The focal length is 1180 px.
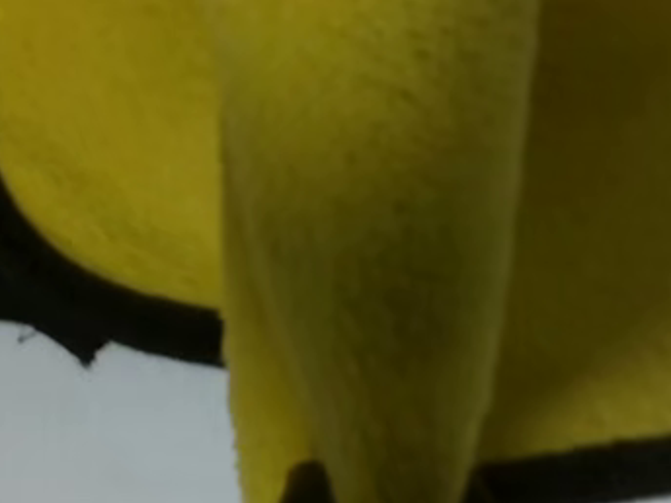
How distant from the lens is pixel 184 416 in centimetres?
20.6

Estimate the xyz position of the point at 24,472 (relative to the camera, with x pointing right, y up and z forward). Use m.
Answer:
(-0.057, -0.040, 0.216)

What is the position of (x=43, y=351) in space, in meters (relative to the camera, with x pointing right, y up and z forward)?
(-0.051, -0.018, 0.209)

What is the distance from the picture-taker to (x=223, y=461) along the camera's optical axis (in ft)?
0.676

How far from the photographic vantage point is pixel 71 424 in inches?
8.33

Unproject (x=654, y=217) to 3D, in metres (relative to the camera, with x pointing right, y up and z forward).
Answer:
(0.045, 0.005, 0.166)

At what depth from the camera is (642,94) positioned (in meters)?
0.160

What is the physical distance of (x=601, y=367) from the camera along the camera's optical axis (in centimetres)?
17.4

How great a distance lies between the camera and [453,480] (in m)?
0.111

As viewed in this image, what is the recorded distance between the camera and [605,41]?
15.8cm

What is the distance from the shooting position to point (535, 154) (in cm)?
16.3

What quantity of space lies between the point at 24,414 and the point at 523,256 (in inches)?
3.88

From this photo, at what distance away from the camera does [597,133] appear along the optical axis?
16.2 centimetres
